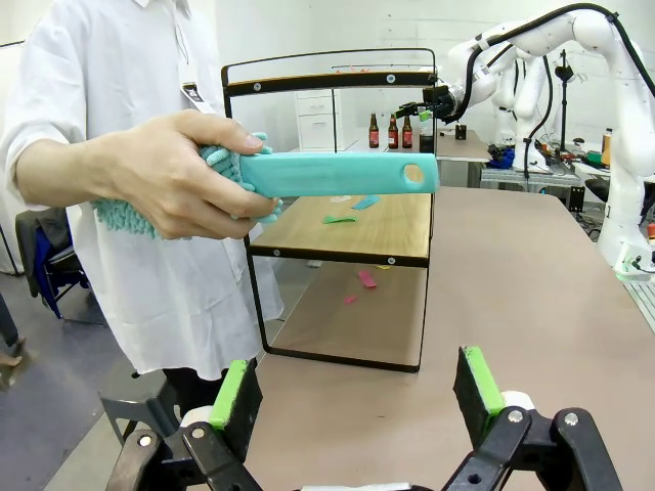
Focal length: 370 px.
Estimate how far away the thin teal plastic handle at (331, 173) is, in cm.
25.9
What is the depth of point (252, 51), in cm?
241.4
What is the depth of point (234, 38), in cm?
220.6
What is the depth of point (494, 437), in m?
0.082
